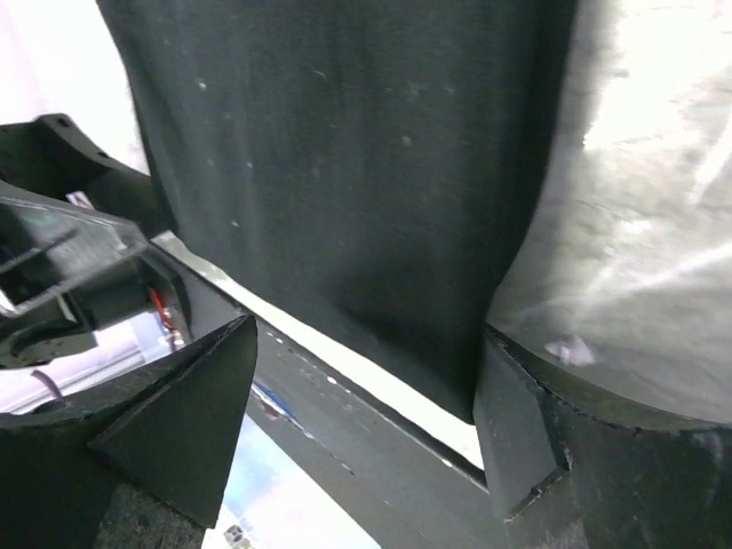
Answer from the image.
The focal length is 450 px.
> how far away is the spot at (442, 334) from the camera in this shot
It's 0.141 m away.
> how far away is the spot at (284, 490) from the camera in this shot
It's 0.396 m away.
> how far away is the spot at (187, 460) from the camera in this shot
It's 0.096 m away.
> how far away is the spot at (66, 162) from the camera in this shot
It's 0.288 m away.
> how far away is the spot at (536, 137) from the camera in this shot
It's 0.102 m away.
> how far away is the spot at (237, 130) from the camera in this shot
It's 0.175 m away.
